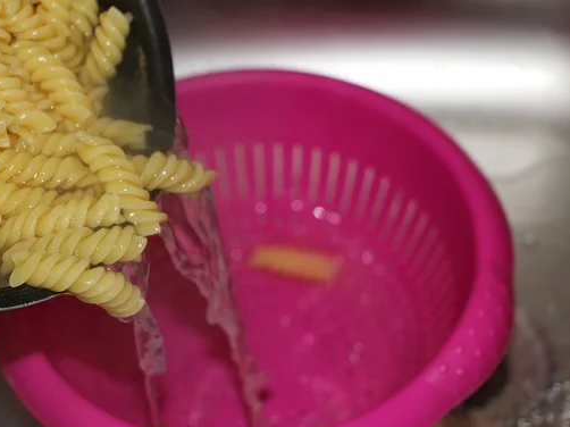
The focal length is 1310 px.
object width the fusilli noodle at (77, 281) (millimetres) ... 11
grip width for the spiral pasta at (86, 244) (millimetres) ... 12
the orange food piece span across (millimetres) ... 14
